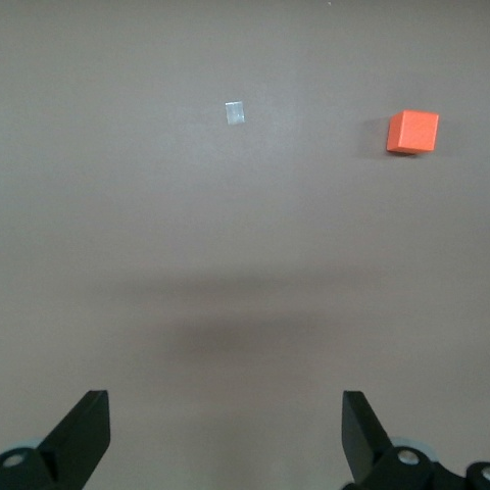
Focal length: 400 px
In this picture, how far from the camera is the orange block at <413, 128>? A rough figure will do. Roughly 21 in.
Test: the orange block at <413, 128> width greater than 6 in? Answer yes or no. No.
